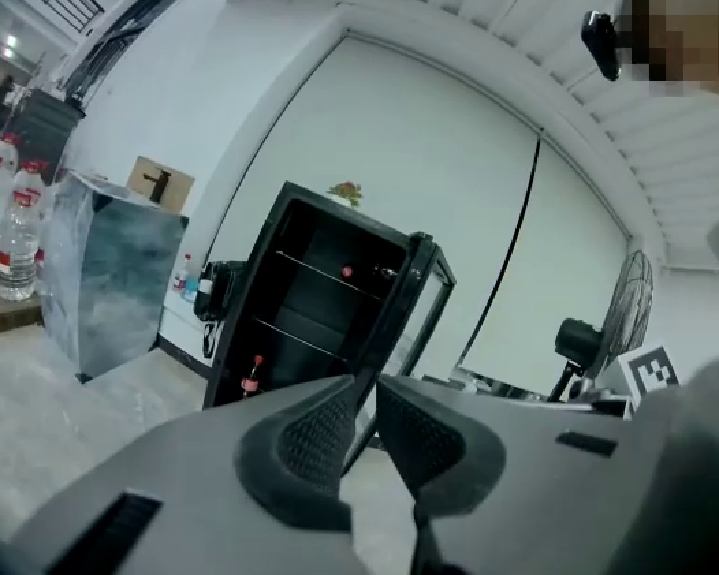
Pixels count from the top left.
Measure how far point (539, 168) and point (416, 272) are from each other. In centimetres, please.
My estimate is 169 centimetres.
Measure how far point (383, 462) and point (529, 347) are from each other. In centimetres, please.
My estimate is 131 centimetres.
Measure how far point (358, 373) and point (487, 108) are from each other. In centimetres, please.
My estimate is 190 centimetres.
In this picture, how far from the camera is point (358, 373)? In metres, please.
About 0.46 metres.
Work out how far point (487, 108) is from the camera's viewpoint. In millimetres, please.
Its depth is about 1071 millimetres.
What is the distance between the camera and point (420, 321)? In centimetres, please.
The camera is 70 centimetres from point (420, 321).
